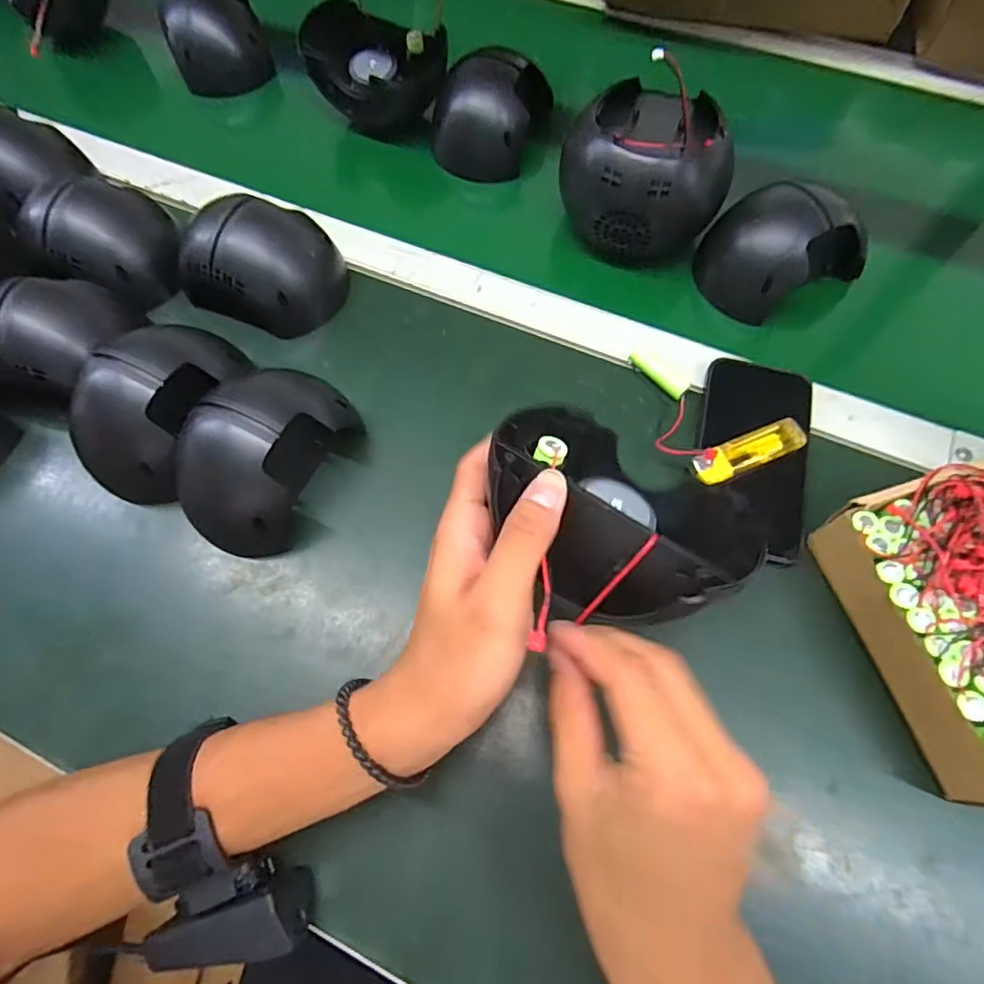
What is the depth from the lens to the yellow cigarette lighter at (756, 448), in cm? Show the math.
Edge pixels: (694, 474), (804, 431)
True span across the line of sight ≈ 7.9 cm
Span in pixels = √((804 - 694)² + (474 - 431)²) = 118 px
Focal length ≈ 560 px
Depth = focal length · true span / span in pixels = 560 · 7.9 / 118 = 37.5 cm
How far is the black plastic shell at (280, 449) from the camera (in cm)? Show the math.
Edge pixels: (316, 376), (203, 537)
True span across the line of sight ≈ 12.8 cm
Span in pixels = √((316 - 203)² + (537 - 376)²) = 197 px
Depth = focal length · true span / span in pixels = 560 · 12.8 / 197 = 36.4 cm
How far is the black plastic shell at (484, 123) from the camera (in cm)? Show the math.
Edge pixels: (492, 46), (492, 183)
True span across the line of sight ≈ 12.5 cm
Span in pixels = 183 - 46 = 137 px
Depth = focal length · true span / span in pixels = 560 · 12.5 / 137 = 51.1 cm
